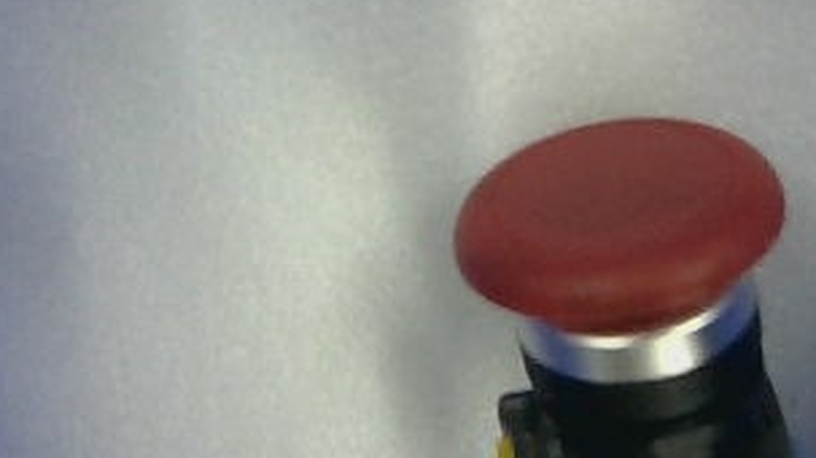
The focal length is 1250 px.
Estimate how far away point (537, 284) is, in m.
0.14
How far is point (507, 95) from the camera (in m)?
0.17
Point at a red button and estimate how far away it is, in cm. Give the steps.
Location: (615, 230)
Edges: (456, 226), (779, 226)
Span in pixels = 779 - 456 = 323 px
True span ≈ 3.9 cm
Distance = focal length × true span / span in pixels = 1250 × 3.9 / 323 = 15.1 cm
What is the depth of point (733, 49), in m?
0.17
